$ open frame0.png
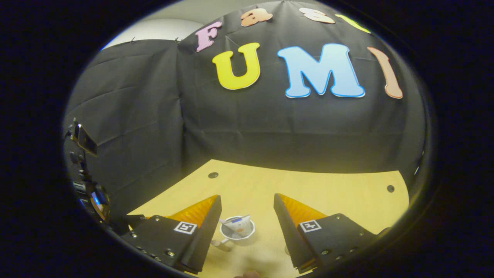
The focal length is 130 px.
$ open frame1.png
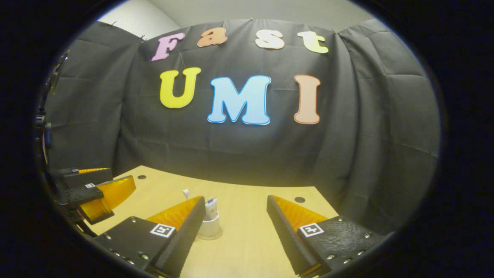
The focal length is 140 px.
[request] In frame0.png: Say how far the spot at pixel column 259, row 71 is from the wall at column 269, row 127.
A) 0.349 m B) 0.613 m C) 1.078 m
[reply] A) 0.349 m
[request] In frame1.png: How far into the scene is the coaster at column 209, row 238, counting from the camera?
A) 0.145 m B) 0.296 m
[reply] B) 0.296 m
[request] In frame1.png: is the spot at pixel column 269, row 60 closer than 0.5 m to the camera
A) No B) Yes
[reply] A) No
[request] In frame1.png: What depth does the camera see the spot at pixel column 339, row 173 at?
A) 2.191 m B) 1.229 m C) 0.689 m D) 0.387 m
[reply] C) 0.689 m
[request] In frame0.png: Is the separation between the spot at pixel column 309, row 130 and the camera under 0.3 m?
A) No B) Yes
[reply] A) No
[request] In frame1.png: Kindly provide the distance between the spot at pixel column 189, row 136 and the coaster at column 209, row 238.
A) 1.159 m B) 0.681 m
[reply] B) 0.681 m
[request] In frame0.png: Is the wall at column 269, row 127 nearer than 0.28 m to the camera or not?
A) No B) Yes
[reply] A) No
